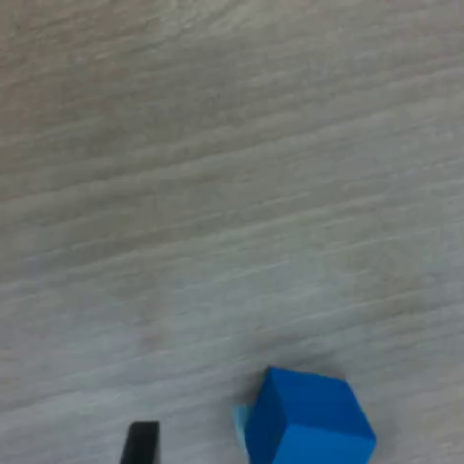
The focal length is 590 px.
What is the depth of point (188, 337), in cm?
16.7
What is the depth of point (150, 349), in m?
0.168
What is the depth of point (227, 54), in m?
0.139
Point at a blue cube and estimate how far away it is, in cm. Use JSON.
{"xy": [307, 420], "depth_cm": 15.3}
